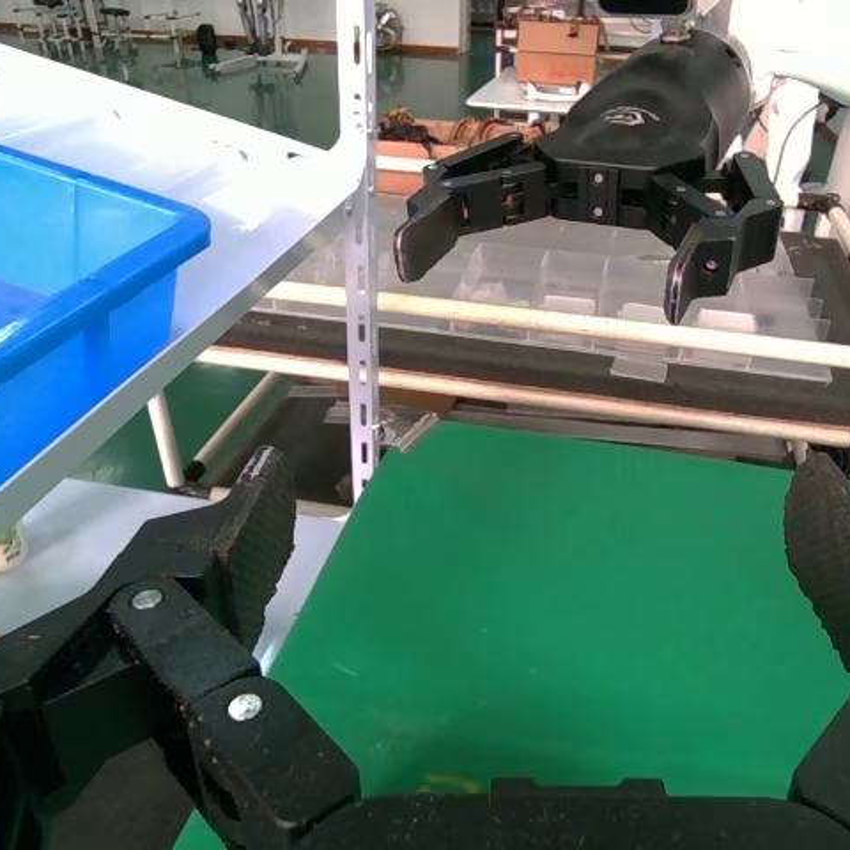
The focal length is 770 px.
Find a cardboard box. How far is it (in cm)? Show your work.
Position in the image: (555, 43)
Endpoints: (517, 53), (597, 53)
Size in the image = 597 − 517 = 80 px
Actual size ≈ 31.8 cm
Distance from the camera = focal length × actual size ÷ size in the image = 770 × 31.8 ÷ 80 = 306.1 cm
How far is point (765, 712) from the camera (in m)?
0.573
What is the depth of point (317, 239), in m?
0.535
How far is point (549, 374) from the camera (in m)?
1.016
